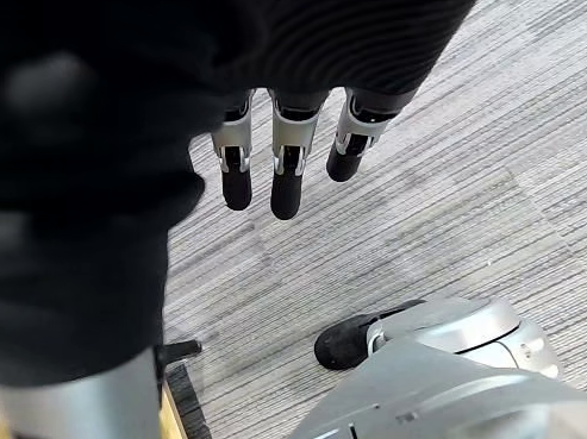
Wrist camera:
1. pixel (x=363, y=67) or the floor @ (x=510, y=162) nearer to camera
pixel (x=363, y=67)
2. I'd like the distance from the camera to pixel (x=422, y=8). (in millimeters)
about 63 millimeters
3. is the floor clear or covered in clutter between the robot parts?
clear
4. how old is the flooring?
can't tell from the photo
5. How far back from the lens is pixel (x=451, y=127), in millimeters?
about 555 millimeters
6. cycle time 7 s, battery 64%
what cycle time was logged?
The logged cycle time is 7 s.
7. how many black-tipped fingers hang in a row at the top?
three
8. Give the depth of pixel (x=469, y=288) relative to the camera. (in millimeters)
about 514 millimeters
